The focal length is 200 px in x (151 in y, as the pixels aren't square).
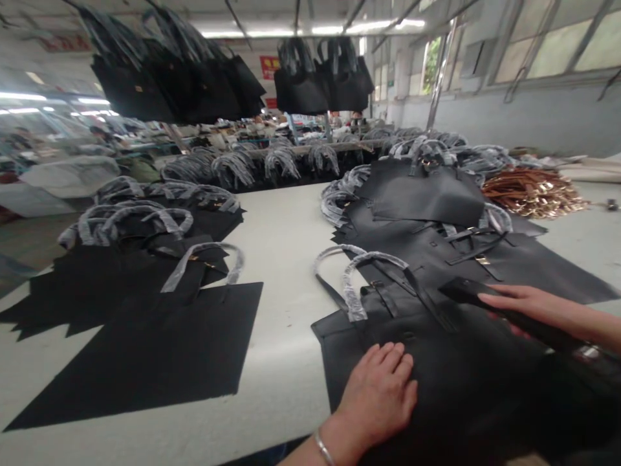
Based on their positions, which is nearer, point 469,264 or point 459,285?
point 459,285

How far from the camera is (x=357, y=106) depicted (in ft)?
5.473

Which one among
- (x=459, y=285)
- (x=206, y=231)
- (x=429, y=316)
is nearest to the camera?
(x=459, y=285)

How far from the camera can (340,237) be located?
689 millimetres

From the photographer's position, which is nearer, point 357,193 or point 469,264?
point 469,264

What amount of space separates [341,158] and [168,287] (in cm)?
175.3

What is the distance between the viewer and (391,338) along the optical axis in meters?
0.352

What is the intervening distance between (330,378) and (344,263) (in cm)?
32.4

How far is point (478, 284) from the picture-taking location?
0.300m

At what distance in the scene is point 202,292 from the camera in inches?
22.36

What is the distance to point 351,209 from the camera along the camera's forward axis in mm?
752

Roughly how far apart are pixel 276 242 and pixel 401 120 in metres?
7.343

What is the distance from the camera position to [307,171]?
1603 millimetres

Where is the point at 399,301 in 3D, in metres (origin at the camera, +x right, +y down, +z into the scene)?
(0.196, 0.200, 0.418)

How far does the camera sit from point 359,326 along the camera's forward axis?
0.386 meters

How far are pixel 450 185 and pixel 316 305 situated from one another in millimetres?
628

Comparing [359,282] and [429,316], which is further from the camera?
[359,282]

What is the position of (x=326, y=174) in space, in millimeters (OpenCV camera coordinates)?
(127, -587, 1540)

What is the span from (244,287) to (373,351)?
14.60 inches

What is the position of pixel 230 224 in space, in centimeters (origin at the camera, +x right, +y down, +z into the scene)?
(-31.4, -4.5, 89.5)

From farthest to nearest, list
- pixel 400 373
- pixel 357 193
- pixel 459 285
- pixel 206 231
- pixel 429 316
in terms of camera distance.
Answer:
pixel 206 231
pixel 357 193
pixel 429 316
pixel 459 285
pixel 400 373

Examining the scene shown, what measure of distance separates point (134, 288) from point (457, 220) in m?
0.949

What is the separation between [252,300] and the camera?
1.701ft
